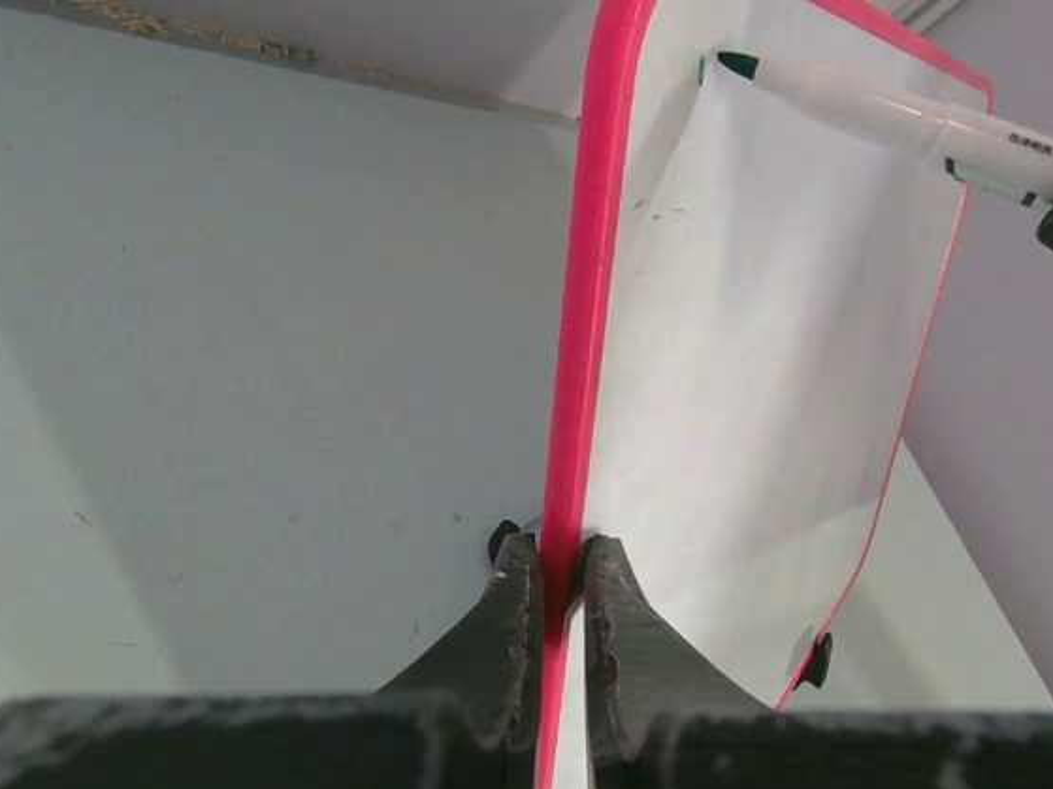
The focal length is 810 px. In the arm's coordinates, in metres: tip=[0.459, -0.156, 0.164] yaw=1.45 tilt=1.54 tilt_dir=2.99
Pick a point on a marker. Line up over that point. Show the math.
Marker: pixel (1004, 159)
Going straight down, the gripper lands at: (233, 760)
Gap right in the image: about 0.012 m
Gap up in the image: about 0.035 m
Image right, in the arm's axes = (cos(yaw), sin(yaw)) = (cos(1.45), sin(1.45)) = (0.121, 0.993)
Image up, in the arm's axes = (-sin(yaw), cos(yaw)) = (-0.993, 0.121)
Move = gap right * image right + gap up * image up = 0.012 * (0.121, 0.993) + 0.035 * (-0.993, 0.121) = (-0.033, 0.016) m
New position = tip + move = (0.459, -0.156) + (-0.033, 0.016) = (0.426, -0.140) m
Distance to move = sqrt((-0.033)^2 + 0.016^2) = 0.037 m
Already lined up (within 0.02 m)? 0.037 >= 0.02, so no
